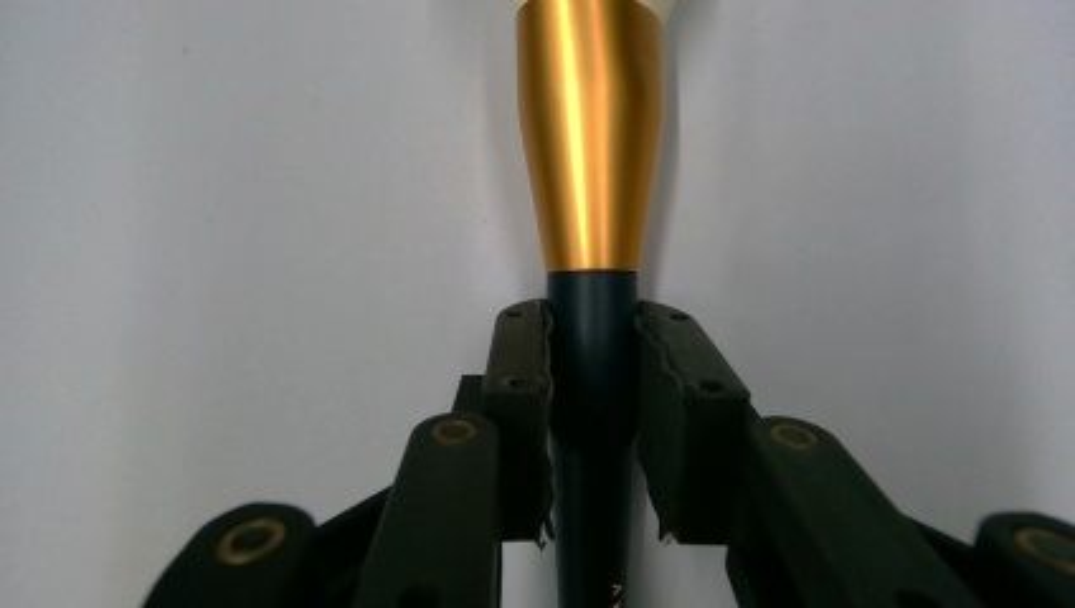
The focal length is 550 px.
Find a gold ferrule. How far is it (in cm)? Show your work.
Location: (586, 39)
Edges: (523, 135), (657, 135)
Size in the image = 657 - 523 = 134 px
True size ~ 2.1 cm
Distance from the camera = focal length * true size / size in the image = 550 * 2.1 / 134 = 8.6 cm
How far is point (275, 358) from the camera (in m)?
0.12
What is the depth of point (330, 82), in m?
0.12
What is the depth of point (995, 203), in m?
0.12
